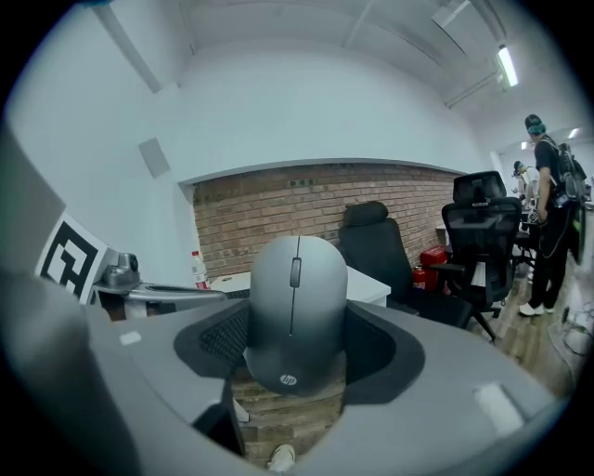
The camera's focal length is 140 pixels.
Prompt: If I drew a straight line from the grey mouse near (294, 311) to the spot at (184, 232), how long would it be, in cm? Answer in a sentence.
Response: The distance is about 95.6cm.

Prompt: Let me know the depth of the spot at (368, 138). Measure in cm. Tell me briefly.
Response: About 89.8cm.

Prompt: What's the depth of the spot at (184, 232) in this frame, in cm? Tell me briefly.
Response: About 72.9cm.

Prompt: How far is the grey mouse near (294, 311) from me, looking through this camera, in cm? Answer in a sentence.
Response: The camera is 7.4cm from the grey mouse near (294, 311).

